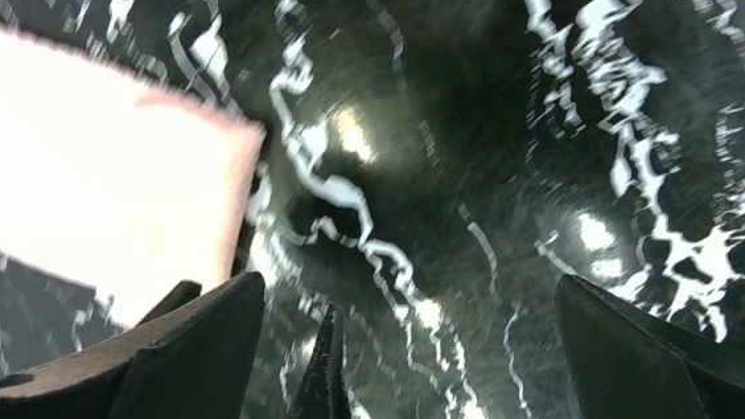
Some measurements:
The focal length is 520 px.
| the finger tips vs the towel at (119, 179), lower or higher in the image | lower |
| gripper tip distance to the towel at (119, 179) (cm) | 18.3 |
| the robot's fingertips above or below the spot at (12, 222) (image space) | below |
